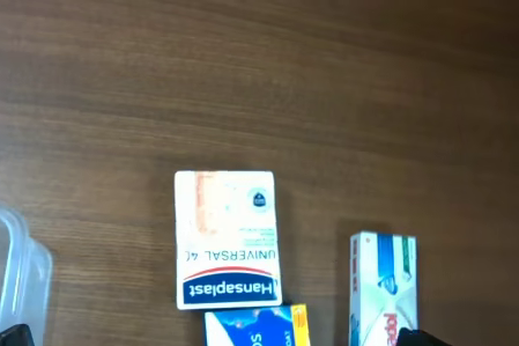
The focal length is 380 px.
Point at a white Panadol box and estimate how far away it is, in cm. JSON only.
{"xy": [380, 303], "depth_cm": 31.0}
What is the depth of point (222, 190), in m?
0.302
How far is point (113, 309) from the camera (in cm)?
30.2
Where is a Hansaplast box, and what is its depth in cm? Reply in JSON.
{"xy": [227, 241], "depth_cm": 29.1}
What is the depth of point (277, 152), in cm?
35.8
